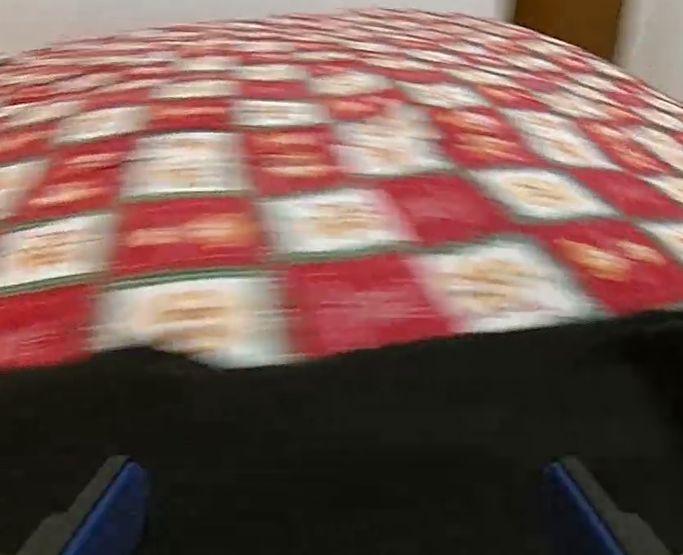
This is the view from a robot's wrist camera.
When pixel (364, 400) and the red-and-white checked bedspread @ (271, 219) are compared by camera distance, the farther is the red-and-white checked bedspread @ (271, 219).
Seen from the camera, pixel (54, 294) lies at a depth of 25 centimetres.
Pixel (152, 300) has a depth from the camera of 25 centimetres.
